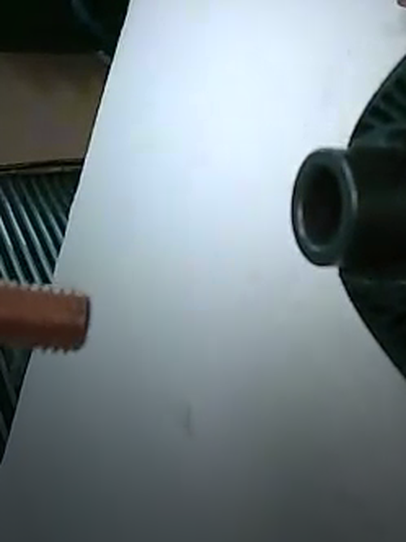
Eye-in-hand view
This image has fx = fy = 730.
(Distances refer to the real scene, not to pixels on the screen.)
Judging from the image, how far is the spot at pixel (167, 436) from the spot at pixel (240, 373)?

8.9 centimeters

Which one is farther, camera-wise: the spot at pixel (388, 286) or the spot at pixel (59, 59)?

the spot at pixel (59, 59)

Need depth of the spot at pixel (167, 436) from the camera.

43.2 centimeters

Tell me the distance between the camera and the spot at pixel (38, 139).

110.7 centimeters

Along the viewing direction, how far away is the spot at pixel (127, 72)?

46.6 centimeters

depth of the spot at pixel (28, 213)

111.4 centimeters

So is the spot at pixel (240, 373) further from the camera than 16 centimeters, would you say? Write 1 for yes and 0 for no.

1

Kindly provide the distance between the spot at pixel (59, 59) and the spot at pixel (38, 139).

26.4 centimeters

